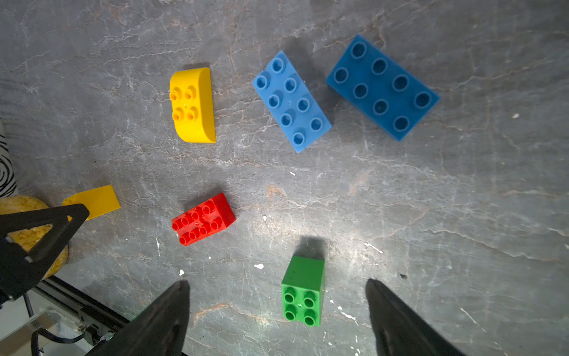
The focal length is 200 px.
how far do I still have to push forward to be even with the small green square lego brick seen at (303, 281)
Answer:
0.050 m along the approach axis.
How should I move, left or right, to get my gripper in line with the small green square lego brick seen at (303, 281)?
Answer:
Right for the small green square lego brick seen at (303, 281).
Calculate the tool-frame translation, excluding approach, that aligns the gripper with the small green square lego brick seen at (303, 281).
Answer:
To line the gripper up with the small green square lego brick seen at (303, 281) in its own frame, it should move 0.019 m right and 0.058 m down.
